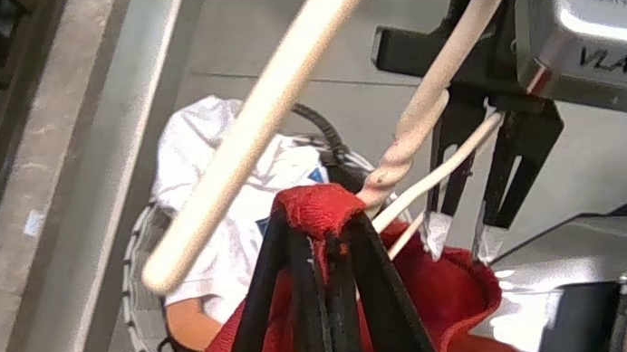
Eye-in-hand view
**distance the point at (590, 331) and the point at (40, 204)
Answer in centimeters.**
77.3

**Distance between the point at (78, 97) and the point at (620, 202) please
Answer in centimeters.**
87.2

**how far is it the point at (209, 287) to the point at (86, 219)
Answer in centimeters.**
39.3

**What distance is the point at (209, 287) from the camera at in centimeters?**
70.9

